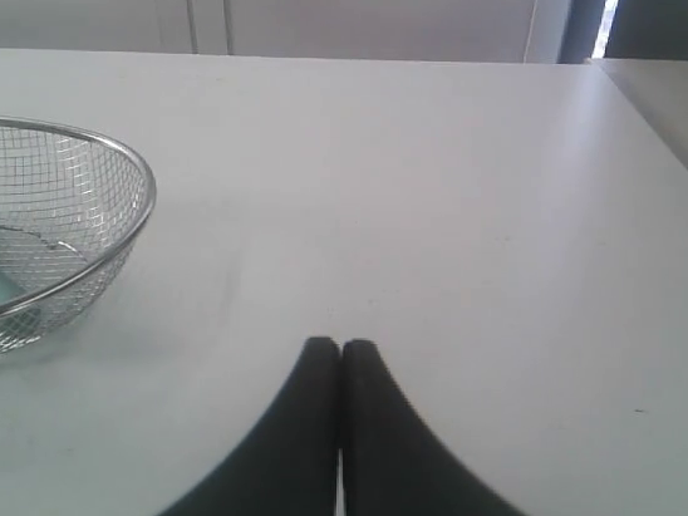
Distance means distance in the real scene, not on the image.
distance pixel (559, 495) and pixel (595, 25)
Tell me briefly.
About 1061 millimetres apart.
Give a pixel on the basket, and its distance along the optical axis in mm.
(127, 161), 383 millimetres
